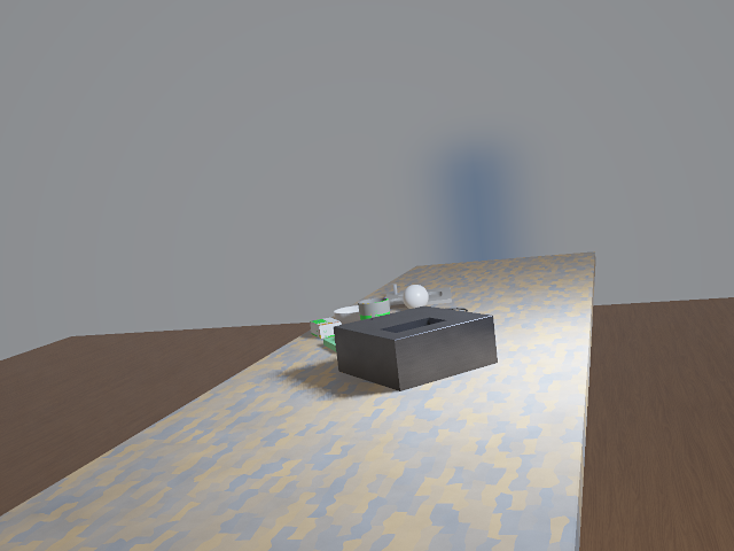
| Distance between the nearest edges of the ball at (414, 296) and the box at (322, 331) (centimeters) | 19.2 |
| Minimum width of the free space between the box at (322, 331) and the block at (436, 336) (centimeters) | 24.7 |
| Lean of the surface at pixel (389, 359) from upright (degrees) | 0 |
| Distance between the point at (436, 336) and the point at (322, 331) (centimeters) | 43.6 |
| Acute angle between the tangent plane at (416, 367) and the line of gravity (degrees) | 0 |
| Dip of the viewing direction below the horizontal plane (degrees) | 7 |
